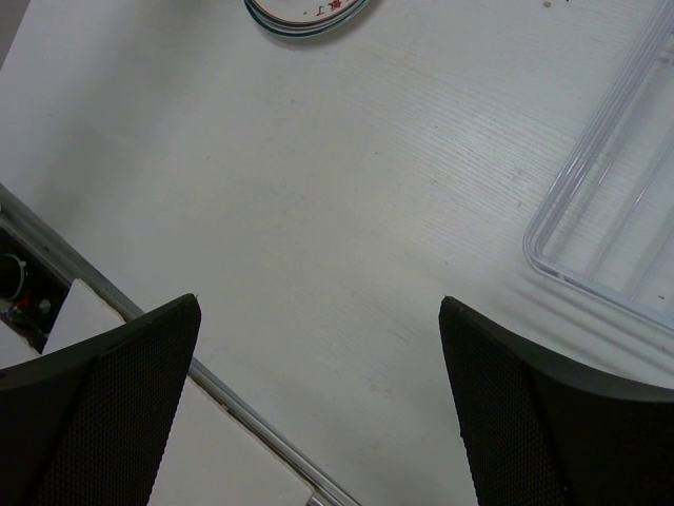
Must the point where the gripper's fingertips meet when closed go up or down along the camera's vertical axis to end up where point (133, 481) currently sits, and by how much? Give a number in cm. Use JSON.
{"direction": "down", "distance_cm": 3.9}

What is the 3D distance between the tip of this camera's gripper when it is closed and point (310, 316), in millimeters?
280

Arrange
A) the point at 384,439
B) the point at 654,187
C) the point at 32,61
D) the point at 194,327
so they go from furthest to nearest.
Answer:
the point at 32,61 > the point at 384,439 > the point at 654,187 > the point at 194,327

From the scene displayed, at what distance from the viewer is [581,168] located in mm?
344

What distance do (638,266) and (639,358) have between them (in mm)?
73

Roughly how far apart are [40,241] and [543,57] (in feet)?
2.199

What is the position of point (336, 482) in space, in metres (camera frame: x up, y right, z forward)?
(-0.219, -0.001, 0.402)

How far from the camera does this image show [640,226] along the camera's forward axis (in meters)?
0.326

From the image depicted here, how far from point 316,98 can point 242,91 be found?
0.318ft

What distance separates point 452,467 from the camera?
14.35 inches

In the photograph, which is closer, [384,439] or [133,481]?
[133,481]

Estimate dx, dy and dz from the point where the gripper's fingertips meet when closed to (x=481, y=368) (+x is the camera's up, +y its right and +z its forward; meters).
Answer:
(-0.012, 0.044, -0.043)

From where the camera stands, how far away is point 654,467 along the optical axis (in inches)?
2.12

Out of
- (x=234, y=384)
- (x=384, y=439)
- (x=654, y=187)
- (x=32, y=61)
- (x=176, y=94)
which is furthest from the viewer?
(x=32, y=61)

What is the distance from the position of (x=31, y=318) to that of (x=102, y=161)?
242mm

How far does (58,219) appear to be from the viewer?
22.75 inches

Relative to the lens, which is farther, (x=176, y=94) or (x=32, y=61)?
(x=32, y=61)

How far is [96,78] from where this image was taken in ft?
1.868

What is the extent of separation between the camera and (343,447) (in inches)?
15.83

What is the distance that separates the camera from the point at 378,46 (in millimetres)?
419

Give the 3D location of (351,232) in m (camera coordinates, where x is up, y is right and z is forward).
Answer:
(0.027, 0.014, 0.415)

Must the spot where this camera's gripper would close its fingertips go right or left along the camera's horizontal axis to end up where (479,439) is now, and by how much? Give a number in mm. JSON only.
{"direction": "right", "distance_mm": 44}

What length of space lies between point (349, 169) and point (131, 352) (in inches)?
13.65

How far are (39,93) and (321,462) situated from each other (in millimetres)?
658

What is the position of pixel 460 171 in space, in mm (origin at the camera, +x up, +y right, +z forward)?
(81, 114, 381)

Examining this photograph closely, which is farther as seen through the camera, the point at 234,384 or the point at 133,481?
the point at 234,384

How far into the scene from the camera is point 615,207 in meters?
0.334
